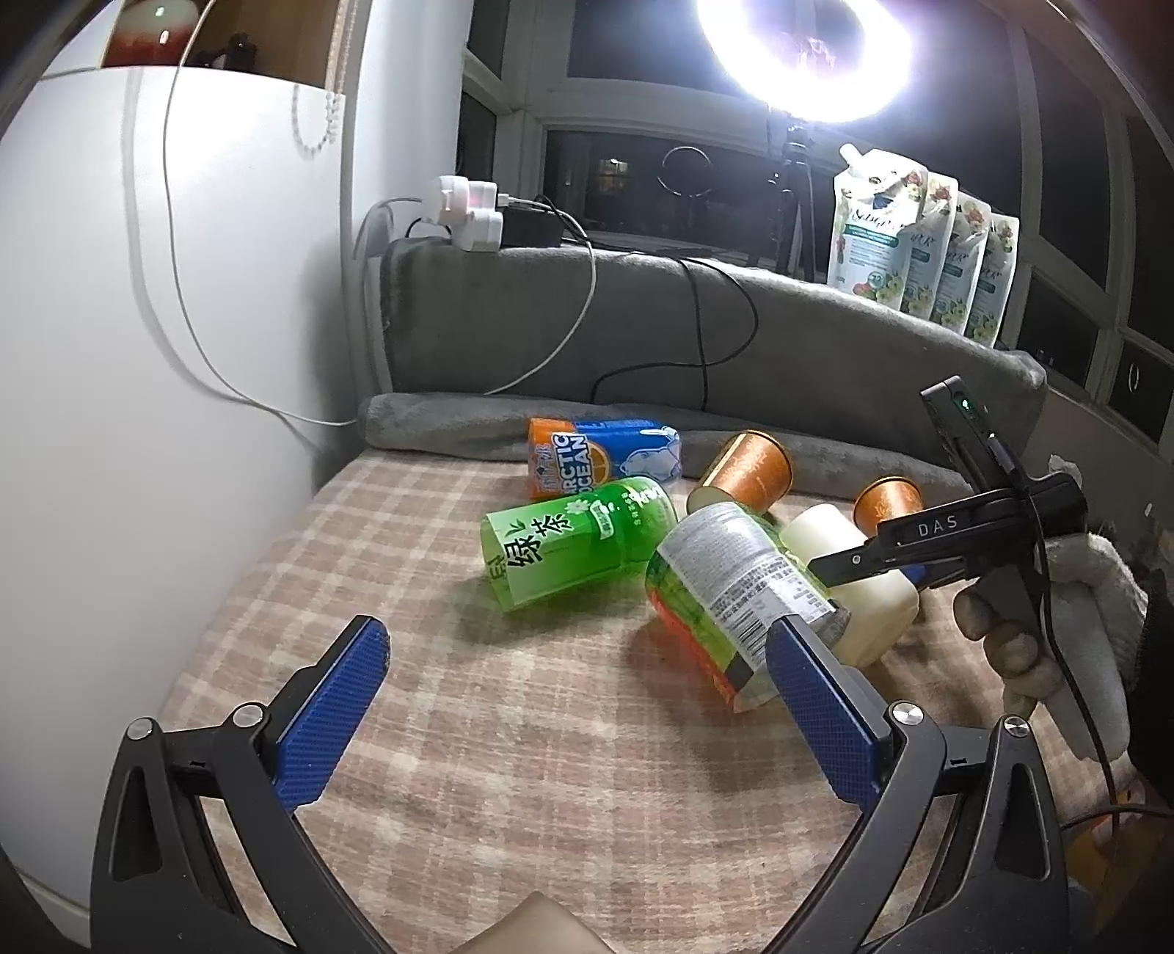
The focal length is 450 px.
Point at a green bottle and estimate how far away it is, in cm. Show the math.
Position in the image: (548, 548)
Edges: (568, 498), (593, 581)
Apparent size = √((593 - 568)² + (581 - 498)²) = 87 px
Physical size ≈ 5.4 cm
Distance = focal length · physical size / apparent size = 450 · 5.4 / 87 = 27.9 cm
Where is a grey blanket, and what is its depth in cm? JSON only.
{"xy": [458, 425], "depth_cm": 41.9}
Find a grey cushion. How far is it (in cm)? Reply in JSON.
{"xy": [837, 365], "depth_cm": 39.9}
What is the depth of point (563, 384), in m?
0.457
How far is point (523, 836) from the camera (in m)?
0.158
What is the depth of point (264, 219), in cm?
27.0
